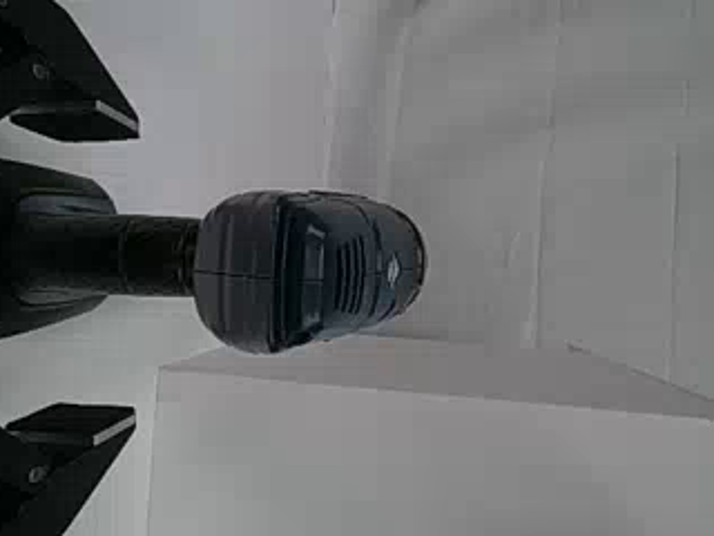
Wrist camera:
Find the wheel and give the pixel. This photo doesn't show any wheel.
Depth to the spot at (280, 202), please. Somewhere near 0.117 metres.
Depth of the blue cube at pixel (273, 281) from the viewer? This photo doesn't show any blue cube.
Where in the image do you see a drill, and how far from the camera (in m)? (351, 269), 0.130 metres
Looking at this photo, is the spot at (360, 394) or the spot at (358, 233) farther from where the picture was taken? The spot at (360, 394), by depth.
